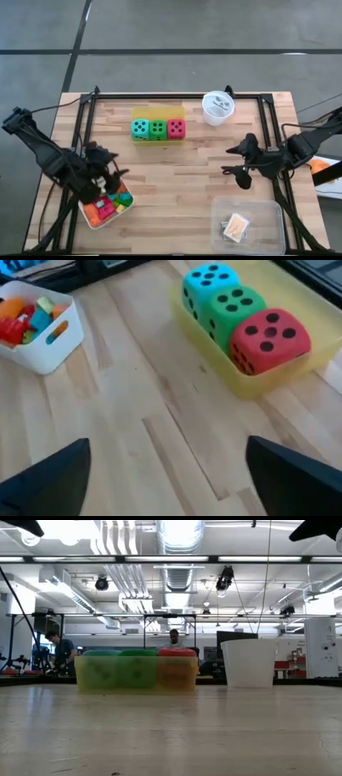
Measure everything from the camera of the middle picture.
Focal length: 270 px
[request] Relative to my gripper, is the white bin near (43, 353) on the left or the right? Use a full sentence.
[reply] The lateral correction needed for the white bin near (43, 353) is to the left.
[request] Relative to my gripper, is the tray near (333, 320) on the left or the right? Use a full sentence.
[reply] The lateral correction needed for the tray near (333, 320) is to the right.
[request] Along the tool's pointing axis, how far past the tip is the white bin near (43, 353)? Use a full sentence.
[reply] Looking down the gripper's axis, the fingertips are behind the white bin near (43, 353) by 36.5 cm.
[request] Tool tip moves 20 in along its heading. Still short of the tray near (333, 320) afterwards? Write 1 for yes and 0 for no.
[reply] 0
